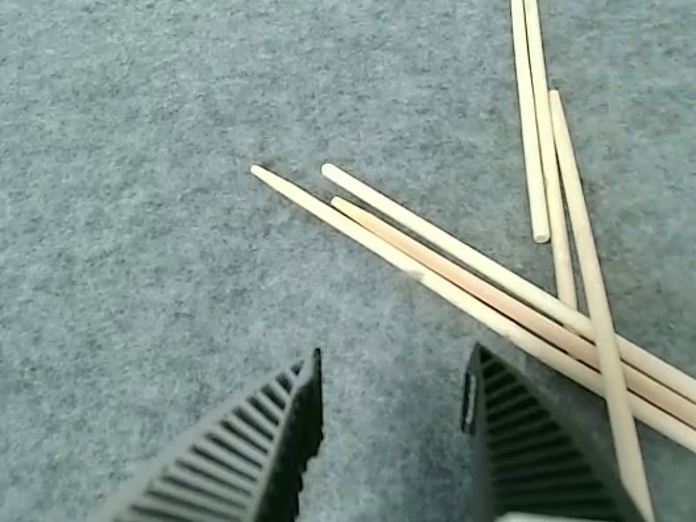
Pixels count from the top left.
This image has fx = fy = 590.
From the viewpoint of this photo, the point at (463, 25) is 27 cm away.
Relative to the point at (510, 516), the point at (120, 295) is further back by 14 cm.
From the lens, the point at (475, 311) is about 20 cm away.
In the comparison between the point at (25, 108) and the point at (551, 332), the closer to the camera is the point at (551, 332).
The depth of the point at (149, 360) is 21 cm.
